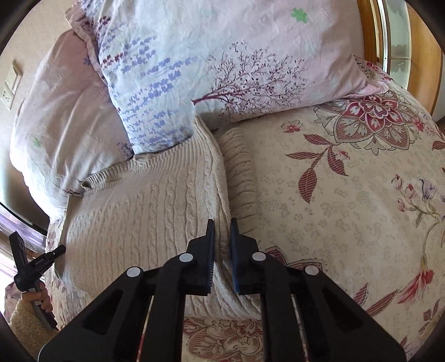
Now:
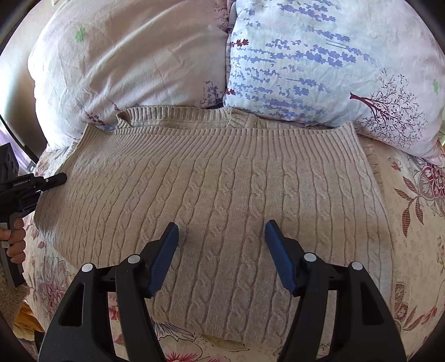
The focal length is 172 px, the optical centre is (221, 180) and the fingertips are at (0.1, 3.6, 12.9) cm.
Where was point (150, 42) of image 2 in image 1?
[75, 135]
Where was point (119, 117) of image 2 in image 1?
[83, 186]
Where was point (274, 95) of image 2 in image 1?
[148, 136]
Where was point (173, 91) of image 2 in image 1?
[102, 159]
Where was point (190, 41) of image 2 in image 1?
[96, 122]
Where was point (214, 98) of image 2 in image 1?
[129, 151]
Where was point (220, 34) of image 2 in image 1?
[111, 106]
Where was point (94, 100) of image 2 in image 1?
[64, 181]
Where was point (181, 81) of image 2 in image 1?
[103, 151]
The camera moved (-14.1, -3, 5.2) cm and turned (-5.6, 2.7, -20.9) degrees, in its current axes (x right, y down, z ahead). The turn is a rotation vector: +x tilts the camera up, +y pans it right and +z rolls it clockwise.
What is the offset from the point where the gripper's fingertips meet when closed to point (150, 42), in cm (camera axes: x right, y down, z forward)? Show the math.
In image 1: (75, 135)
Lens distortion: too large to triangulate
Depth by eye ≈ 14.4 cm
Right of the camera ≈ -8.8 cm
Down from the camera ≈ -16.8 cm
Offset = (right, down, depth) - fingertips = (-8.8, -16.8, 14.4) - (0.1, 3.6, 12.9) = (-8.9, -20.4, 1.5) cm
Between the fingers? no
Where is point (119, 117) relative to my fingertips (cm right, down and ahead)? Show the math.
In image 1: (83, 186)
Lens distortion: too large to triangulate
Depth by eye ≈ 22.0 cm
Right of the camera ≈ -16.1 cm
Down from the camera ≈ -10.0 cm
Offset = (right, down, depth) - fingertips = (-16.1, -10.0, 22.0) - (0.1, 3.6, 12.9) = (-16.2, -13.6, 9.1) cm
Between the fingers? no
